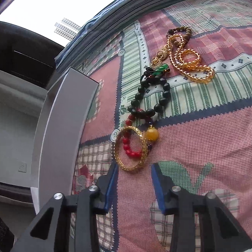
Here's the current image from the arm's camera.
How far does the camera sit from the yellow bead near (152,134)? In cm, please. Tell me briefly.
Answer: Maybe 15.3 centimeters.
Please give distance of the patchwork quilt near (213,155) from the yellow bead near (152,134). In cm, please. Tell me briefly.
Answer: That's roughly 8.1 centimeters.
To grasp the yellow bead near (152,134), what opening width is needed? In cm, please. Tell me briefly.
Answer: The yellow bead near (152,134): about 1.8 centimeters.
